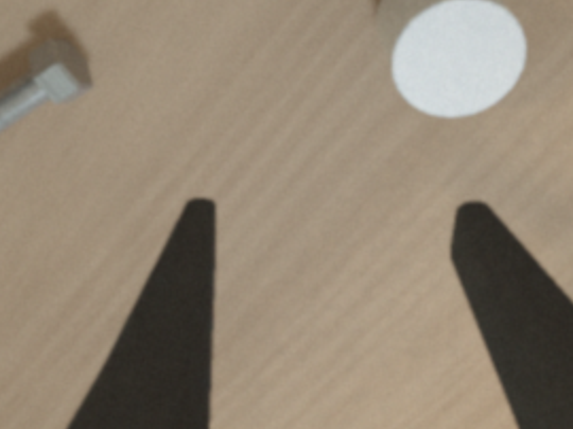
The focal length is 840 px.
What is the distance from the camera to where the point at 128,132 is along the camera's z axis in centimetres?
19.4

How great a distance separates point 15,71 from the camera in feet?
0.60

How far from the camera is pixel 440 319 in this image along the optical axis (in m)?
0.23

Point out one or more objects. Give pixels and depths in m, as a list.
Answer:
- cylinder (448, 39): 0.161 m

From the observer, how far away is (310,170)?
8.00 inches

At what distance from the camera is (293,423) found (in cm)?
25.5

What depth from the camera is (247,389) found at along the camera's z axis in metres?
0.25
